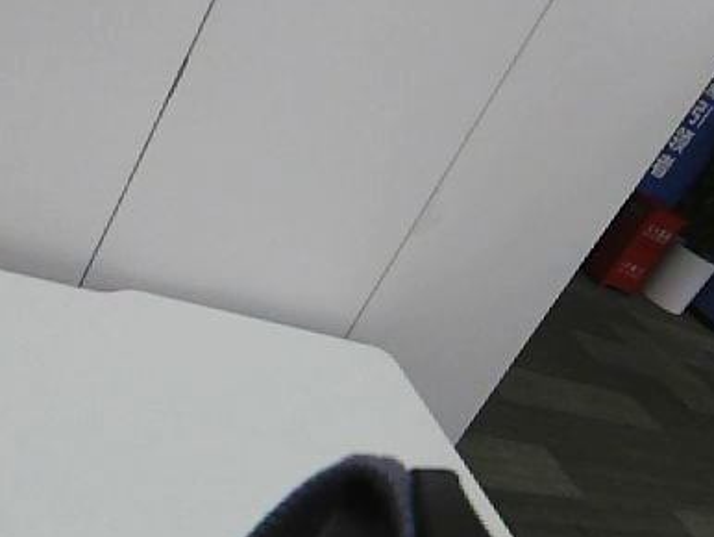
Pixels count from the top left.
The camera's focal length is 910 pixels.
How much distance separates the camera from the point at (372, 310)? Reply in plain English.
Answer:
From the lens, the point at (372, 310) is about 134 cm away.
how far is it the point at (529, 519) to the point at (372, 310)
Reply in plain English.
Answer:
The distance separating the point at (529, 519) and the point at (372, 310) is roughly 141 cm.
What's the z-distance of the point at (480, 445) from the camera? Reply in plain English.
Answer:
The range from the camera to the point at (480, 445) is 274 cm.
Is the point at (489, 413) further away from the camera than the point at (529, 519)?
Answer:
Yes.
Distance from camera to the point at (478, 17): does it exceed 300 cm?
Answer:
No.
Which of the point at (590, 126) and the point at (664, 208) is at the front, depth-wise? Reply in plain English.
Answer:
From the camera's viewpoint, the closer of the point at (590, 126) and the point at (664, 208) is the point at (590, 126).
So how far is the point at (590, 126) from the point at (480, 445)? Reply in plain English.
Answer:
Measured in 3D, the distance from the point at (590, 126) to the point at (480, 445) is 161 cm.
